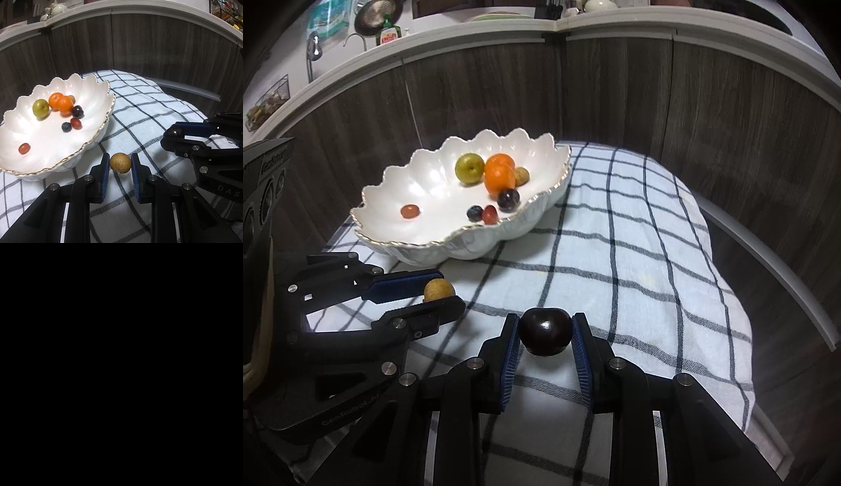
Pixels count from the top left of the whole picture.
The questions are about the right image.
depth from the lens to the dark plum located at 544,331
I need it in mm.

around 105 mm

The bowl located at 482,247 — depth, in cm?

around 18.9 cm

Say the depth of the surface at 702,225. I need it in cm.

around 24.5 cm

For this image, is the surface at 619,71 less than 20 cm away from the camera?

no

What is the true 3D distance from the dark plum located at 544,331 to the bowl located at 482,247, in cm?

around 10.8 cm

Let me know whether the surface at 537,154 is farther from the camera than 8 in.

yes

